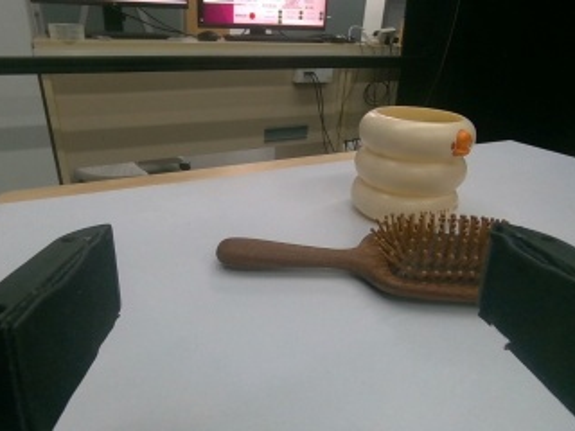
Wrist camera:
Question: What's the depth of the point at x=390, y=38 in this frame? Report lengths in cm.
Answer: 168.5 cm

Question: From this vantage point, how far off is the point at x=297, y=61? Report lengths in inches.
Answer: 49.7 in

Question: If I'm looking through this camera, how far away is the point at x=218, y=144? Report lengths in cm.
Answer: 156.3 cm

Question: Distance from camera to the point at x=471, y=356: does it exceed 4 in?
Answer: yep

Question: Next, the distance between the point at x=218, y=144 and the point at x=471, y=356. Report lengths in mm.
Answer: 1435 mm

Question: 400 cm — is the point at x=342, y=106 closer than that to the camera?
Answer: yep

